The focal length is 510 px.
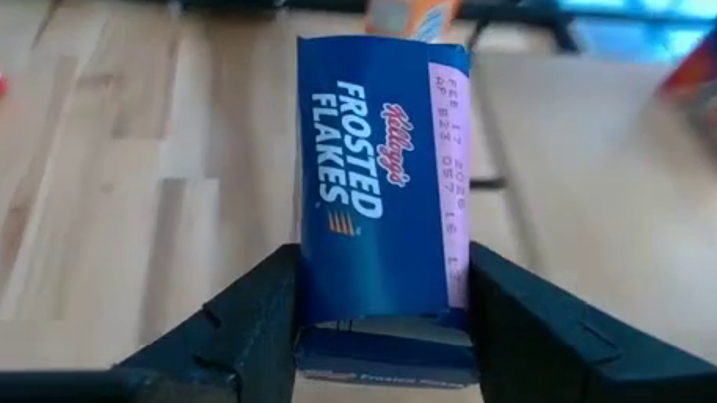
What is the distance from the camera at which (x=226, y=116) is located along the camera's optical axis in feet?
1.456

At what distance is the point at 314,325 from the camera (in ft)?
0.307

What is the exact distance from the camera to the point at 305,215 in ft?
0.324

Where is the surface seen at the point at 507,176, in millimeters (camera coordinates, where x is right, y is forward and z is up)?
(78, 270, 13)

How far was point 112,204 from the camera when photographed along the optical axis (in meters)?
0.378

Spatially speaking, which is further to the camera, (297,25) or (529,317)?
(297,25)

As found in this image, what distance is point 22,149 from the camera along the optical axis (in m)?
0.389

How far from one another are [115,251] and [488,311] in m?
0.335

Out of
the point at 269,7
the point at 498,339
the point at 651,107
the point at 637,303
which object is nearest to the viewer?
the point at 498,339

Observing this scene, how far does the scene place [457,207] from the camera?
3.96 inches

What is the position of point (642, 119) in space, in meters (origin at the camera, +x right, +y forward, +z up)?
(0.168, 0.306, 0.049)

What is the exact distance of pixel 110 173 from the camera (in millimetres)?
392

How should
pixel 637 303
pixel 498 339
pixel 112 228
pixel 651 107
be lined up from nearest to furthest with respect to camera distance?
pixel 498 339
pixel 637 303
pixel 651 107
pixel 112 228

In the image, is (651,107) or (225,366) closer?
(225,366)

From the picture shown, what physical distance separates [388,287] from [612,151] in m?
0.243

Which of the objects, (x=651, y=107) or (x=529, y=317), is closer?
(x=529, y=317)

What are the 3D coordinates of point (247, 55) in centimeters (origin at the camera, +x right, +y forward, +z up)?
(-11.0, 48.9, 14.3)

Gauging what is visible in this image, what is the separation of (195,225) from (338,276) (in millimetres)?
313

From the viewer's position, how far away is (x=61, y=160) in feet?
1.278

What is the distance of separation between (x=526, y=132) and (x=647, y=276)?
93mm

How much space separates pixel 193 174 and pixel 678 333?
33.4 cm

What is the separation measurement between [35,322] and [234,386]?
0.332 metres

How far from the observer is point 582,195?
0.873 ft
